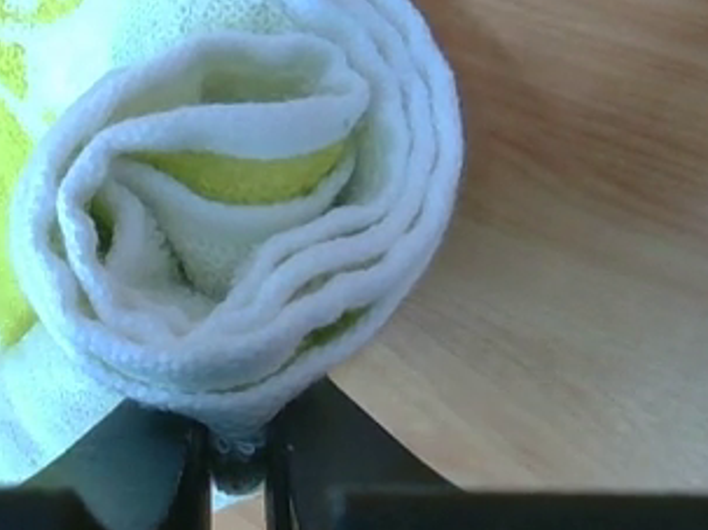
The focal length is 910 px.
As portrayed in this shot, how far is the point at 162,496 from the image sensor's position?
0.245 feet

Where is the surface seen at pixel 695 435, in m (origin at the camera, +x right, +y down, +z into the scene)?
(0.047, 0.024, 0.133)

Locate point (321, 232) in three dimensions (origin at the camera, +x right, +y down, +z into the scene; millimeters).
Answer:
(-4, -4, 105)

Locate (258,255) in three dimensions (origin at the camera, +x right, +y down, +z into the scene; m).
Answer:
(-0.011, -0.001, 0.105)

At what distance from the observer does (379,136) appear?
0.107 metres

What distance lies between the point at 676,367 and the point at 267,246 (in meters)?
0.061

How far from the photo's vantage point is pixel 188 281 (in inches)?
4.30

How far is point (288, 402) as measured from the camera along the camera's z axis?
0.341ft

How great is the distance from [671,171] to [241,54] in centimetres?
5.3

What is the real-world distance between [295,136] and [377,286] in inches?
0.76

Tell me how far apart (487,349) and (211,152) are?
60mm

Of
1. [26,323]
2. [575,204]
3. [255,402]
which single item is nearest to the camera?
[255,402]

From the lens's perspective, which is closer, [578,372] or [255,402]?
[255,402]

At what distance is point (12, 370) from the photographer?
6.14 inches

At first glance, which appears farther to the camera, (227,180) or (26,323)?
(26,323)

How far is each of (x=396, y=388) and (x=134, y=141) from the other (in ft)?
0.241

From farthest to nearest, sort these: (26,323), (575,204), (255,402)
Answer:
1. (26,323)
2. (575,204)
3. (255,402)

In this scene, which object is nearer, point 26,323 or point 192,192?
point 192,192

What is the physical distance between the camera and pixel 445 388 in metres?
0.151

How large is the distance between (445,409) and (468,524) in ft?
0.395

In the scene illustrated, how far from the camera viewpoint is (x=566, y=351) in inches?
5.33

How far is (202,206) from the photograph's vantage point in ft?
0.343

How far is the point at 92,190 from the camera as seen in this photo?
0.328 ft
